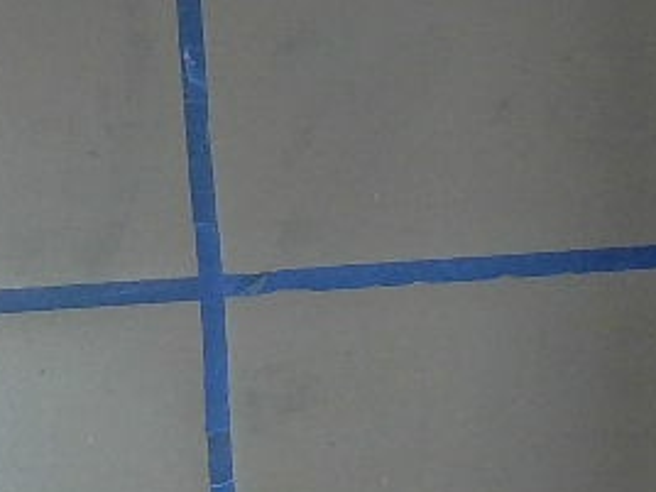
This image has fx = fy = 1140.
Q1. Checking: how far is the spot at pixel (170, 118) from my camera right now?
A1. That's 46.7 centimeters.

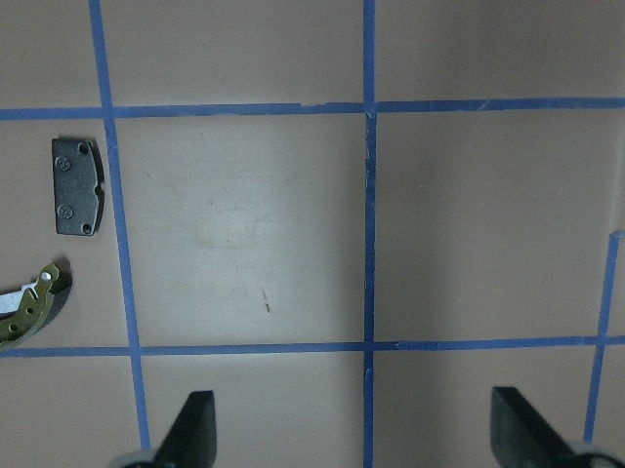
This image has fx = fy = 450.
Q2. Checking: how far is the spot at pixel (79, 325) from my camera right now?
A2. That's 46.2 centimeters.

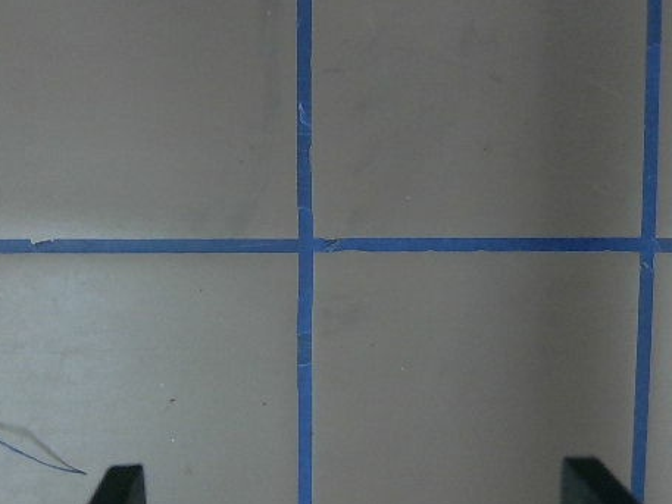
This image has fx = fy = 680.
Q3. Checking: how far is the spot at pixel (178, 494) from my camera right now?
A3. That's 49.2 centimeters.

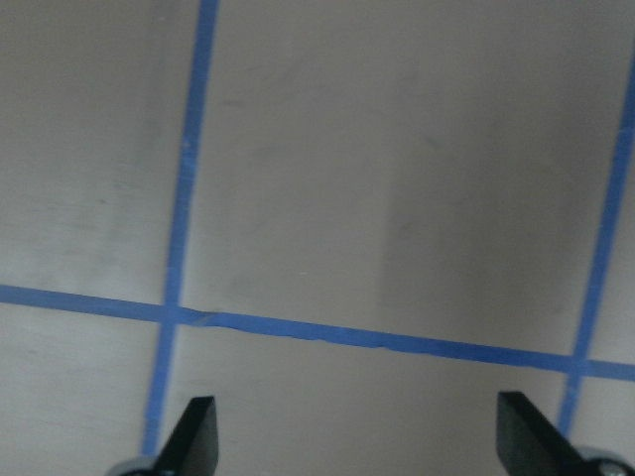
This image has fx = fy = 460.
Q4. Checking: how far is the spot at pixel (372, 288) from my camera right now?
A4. That's 26.5 centimeters.

